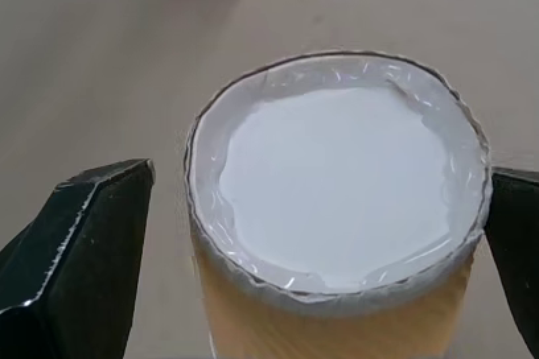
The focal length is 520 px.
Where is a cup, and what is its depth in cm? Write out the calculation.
Location: (340, 169)
Edge pixels: (192, 228), (482, 228)
Apparent size = 482 − 192 = 290 px
True size ≈ 4.6 cm
Depth = focal length × true size ÷ apparent size = 520 × 4.6 ÷ 290 = 8.2 cm
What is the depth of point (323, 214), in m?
0.082
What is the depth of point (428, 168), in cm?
8.6
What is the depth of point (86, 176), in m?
0.086
